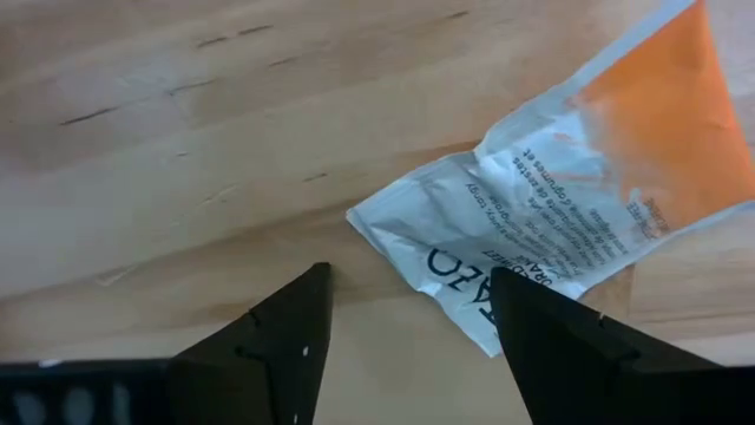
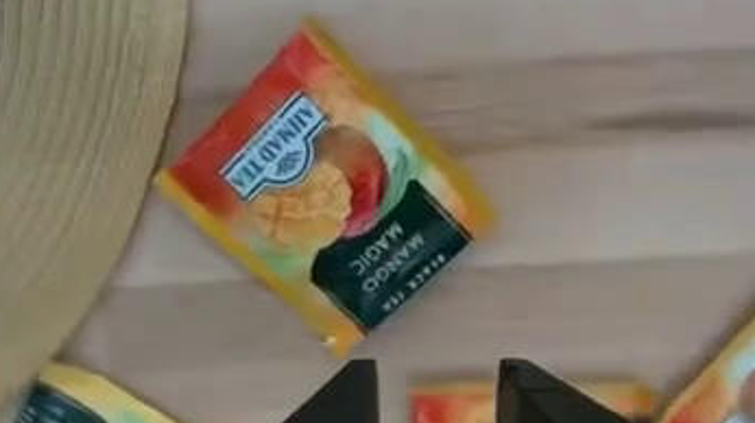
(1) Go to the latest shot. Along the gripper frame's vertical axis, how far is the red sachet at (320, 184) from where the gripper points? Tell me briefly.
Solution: Roughly 0.4 inches up.
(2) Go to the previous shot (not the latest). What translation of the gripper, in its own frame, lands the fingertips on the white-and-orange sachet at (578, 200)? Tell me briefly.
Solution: That's 1.3 inches right, 1.2 inches up and 0.7 inches back.
